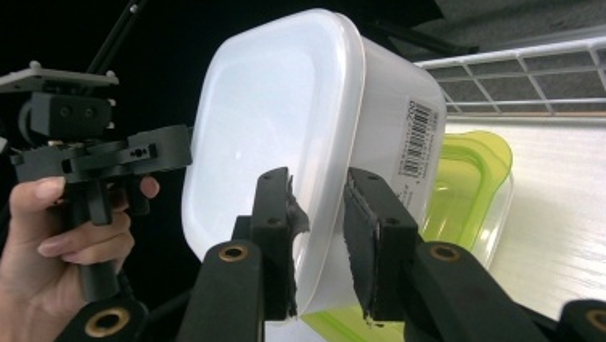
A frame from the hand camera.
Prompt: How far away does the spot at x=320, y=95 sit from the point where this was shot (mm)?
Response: Approx. 104 millimeters

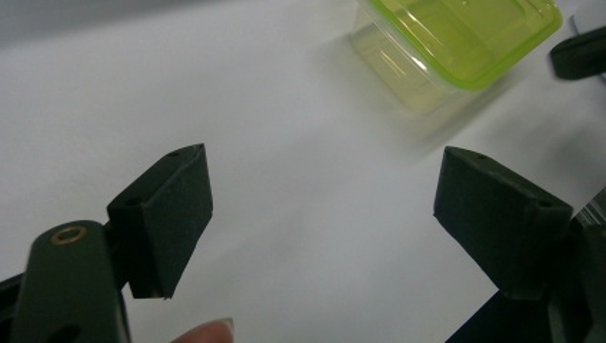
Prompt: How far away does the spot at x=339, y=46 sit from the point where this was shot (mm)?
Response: Approx. 238 millimeters

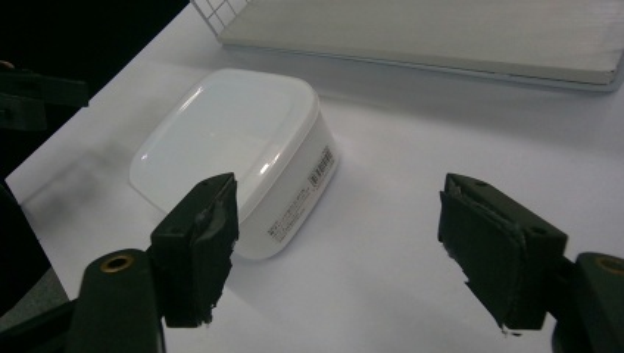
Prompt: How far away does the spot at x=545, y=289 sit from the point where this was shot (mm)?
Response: Approx. 67 millimeters

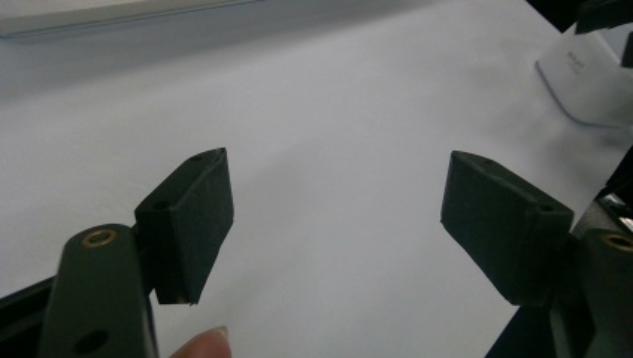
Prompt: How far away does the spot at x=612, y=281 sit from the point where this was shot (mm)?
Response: Approx. 57 millimeters

